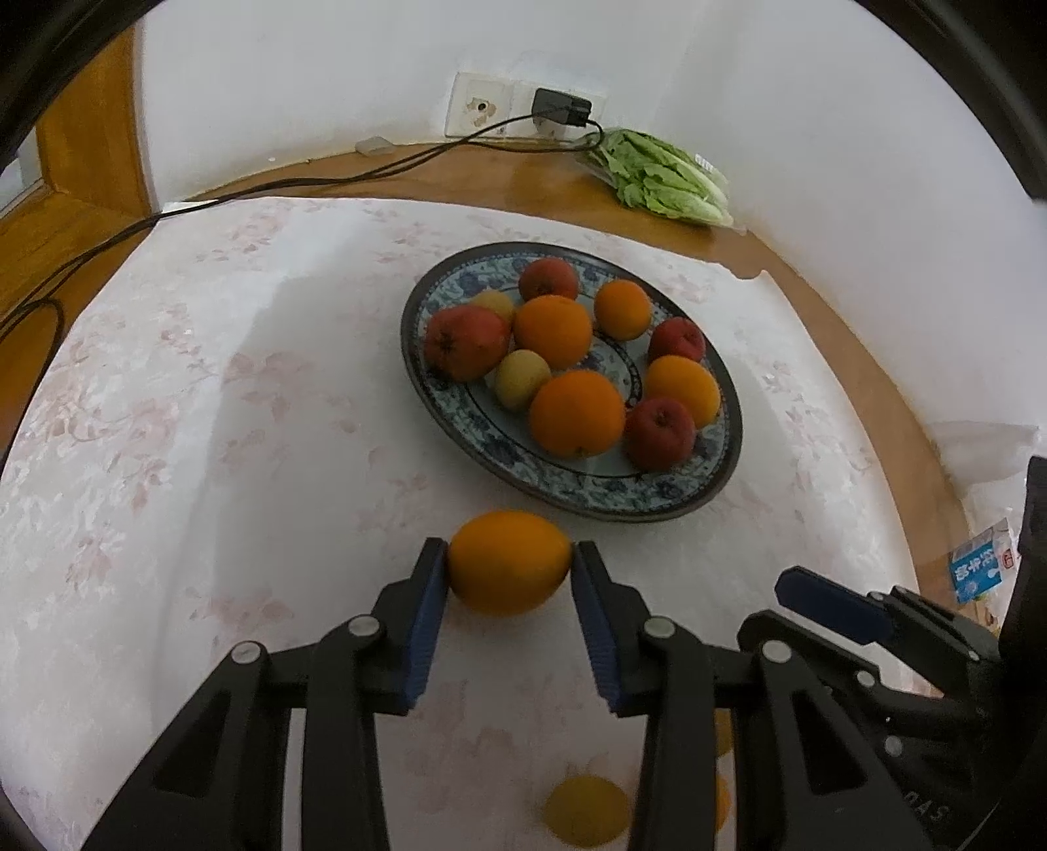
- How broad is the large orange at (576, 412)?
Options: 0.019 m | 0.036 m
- 0.036 m
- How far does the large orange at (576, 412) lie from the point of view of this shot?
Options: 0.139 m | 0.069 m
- 0.139 m
